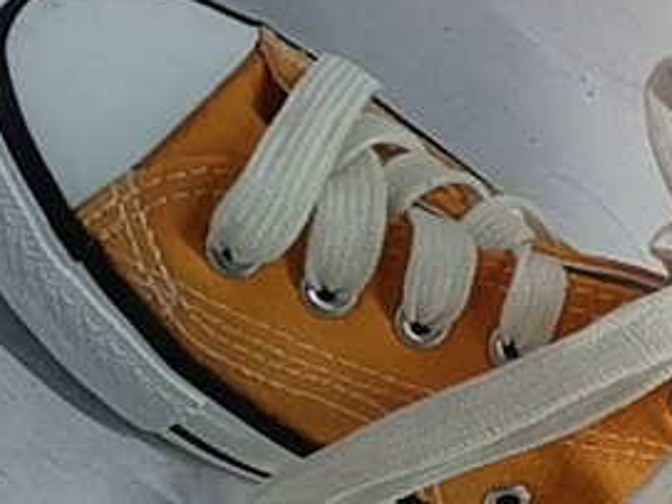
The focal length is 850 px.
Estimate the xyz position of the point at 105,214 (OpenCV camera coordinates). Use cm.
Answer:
(-3.7, -0.6, 13.2)

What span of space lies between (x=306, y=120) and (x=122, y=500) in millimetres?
78

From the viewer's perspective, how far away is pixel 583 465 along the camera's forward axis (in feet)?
0.464

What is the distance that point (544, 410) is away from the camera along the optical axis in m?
0.115

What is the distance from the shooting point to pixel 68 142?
5.25 inches

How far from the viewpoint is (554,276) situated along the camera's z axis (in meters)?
0.140

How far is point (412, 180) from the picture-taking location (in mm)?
148

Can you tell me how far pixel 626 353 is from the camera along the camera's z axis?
0.115 meters

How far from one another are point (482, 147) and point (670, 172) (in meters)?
0.094

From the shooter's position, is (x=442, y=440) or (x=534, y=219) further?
(x=534, y=219)

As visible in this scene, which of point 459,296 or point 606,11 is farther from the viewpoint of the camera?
point 606,11

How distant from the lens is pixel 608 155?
10.31 inches

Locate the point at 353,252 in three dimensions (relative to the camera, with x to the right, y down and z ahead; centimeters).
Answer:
(0.3, 0.0, 13.5)

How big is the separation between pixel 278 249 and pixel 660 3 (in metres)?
0.268

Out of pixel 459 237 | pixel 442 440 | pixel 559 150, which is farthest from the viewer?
pixel 559 150

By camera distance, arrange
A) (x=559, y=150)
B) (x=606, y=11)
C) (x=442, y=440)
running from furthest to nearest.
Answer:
1. (x=606, y=11)
2. (x=559, y=150)
3. (x=442, y=440)

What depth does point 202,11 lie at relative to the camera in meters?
0.164

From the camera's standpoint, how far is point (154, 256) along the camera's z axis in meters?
0.133

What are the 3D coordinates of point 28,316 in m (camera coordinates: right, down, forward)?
(-0.054, 0.012, 0.143)

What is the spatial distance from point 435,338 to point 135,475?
0.062m

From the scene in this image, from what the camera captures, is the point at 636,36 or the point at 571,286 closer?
the point at 571,286

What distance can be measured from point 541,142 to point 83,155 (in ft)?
0.517

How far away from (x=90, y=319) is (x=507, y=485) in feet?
0.249
